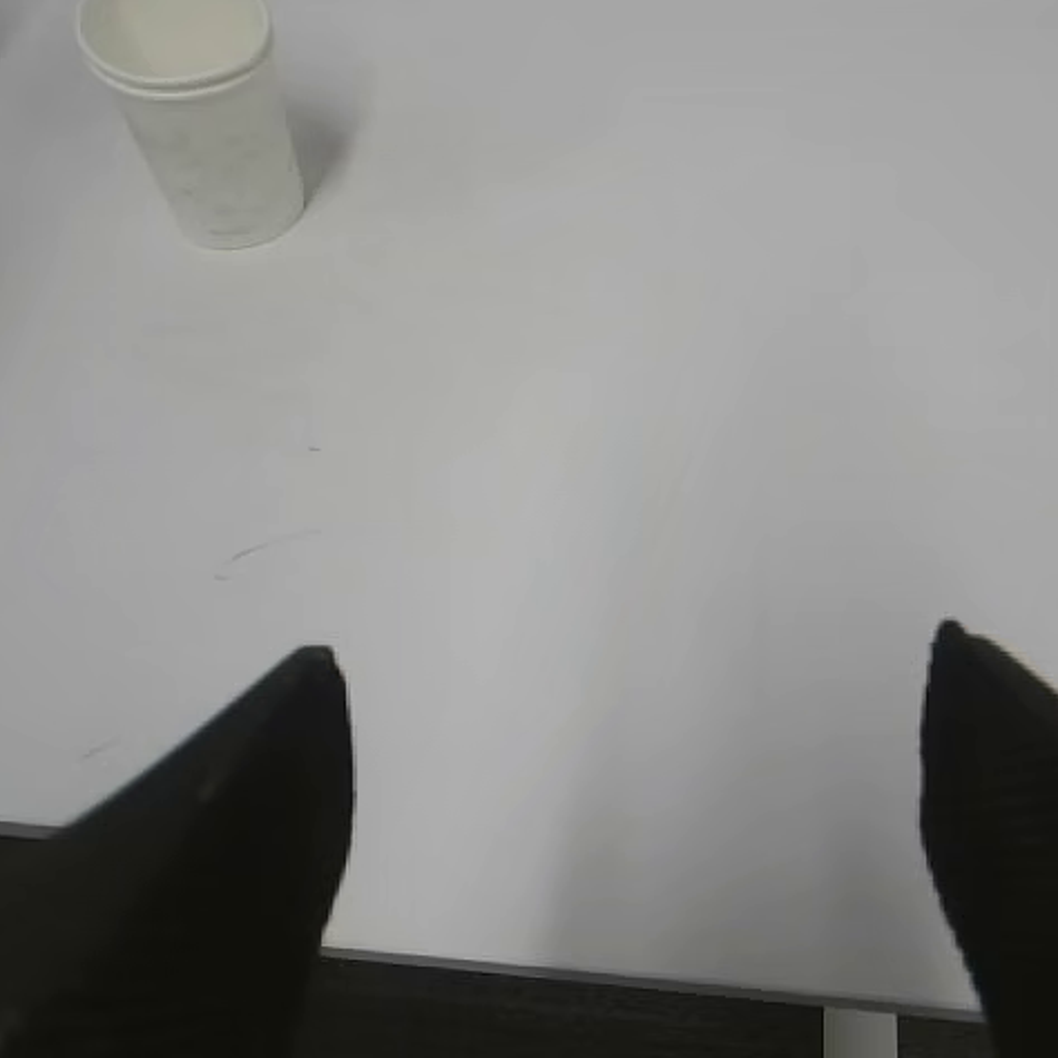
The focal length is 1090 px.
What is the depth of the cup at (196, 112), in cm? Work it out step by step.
Real size ≈ 5.3 cm
Edge pixels: (128, 126), (279, 96)
Size in the image = √((279 − 128)² + (126 − 96)²) = 154 px
Distance = focal length × real size ÷ size in the image = 1090 × 5.3 ÷ 154 = 37.5 cm
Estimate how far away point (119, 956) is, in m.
0.068
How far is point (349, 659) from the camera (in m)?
0.353
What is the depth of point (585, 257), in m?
0.456
